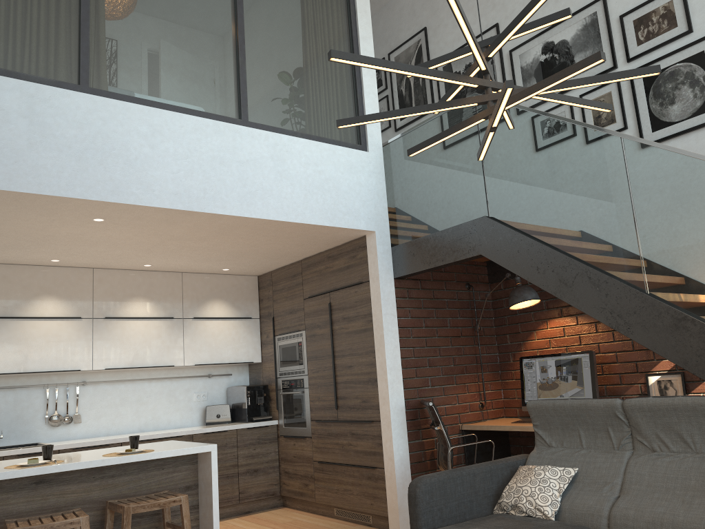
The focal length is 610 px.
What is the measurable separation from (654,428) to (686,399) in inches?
9.9

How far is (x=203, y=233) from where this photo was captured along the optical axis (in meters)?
4.76

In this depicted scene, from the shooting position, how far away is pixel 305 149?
4839 mm

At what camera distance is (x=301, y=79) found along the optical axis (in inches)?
197

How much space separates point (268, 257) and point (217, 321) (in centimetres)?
104

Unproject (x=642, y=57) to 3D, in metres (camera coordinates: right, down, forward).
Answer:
(2.25, -1.61, 4.74)

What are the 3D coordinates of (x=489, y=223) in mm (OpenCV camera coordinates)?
(969, -290, 4328)

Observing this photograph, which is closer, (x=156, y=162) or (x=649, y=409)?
(x=649, y=409)

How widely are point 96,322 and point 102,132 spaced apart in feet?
7.70

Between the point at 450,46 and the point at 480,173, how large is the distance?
2549 millimetres

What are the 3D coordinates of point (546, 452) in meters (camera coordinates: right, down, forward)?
(1.17, 1.13, 3.67)

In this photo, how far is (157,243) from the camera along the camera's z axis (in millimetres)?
4976

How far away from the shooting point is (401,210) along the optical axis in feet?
16.9

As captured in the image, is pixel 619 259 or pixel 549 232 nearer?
pixel 619 259

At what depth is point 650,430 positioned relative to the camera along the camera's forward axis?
3218 mm

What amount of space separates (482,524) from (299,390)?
363 centimetres

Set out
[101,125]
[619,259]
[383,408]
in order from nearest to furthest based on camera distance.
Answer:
[619,259] → [101,125] → [383,408]

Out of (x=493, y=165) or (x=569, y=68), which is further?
(x=493, y=165)

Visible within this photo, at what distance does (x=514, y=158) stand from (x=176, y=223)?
8.04ft

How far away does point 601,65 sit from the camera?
5.00 metres

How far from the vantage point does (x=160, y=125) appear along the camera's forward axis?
13.6 feet

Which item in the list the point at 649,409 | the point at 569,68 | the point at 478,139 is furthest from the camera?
the point at 478,139

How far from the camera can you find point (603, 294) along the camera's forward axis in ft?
11.8
